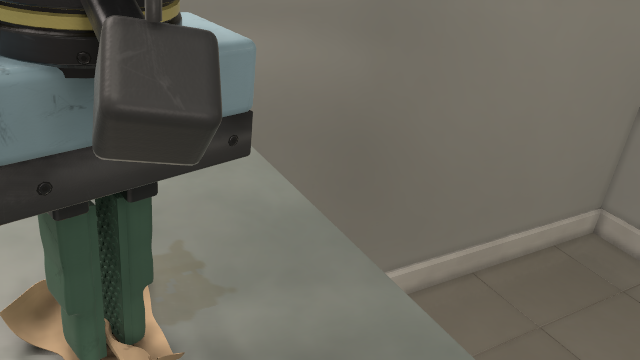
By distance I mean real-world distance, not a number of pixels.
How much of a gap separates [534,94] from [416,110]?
432 mm

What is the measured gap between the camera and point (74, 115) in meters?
0.177

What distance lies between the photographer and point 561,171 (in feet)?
6.288

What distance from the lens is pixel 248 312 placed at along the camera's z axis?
28.3 cm

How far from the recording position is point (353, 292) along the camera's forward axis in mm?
305

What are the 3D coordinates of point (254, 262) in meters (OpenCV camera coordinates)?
(-0.036, 0.045, 0.319)

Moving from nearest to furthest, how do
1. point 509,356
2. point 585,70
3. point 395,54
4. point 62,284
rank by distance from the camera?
point 62,284 < point 395,54 < point 509,356 < point 585,70

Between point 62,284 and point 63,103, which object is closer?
point 63,103

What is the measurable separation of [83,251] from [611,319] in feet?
6.084

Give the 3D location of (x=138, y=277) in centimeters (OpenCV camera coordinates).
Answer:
(-7.4, 4.0, 23.9)

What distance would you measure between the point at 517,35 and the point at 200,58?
59.91 inches

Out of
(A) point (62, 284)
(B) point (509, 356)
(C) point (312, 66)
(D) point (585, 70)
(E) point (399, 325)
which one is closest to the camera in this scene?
(A) point (62, 284)

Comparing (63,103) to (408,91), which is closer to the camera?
(63,103)

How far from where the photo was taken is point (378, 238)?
1.588 meters

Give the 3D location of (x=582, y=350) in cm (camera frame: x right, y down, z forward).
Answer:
(72.4, 47.0, 162.0)

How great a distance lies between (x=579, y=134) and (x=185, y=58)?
1.952 m

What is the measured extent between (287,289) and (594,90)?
176.0cm

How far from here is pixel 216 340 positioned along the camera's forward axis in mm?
264

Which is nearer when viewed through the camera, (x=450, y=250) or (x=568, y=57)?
(x=568, y=57)

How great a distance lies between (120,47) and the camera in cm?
11.5

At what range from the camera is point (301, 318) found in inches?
11.16

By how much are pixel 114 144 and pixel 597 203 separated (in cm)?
228.7

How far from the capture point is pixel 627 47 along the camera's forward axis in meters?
1.788
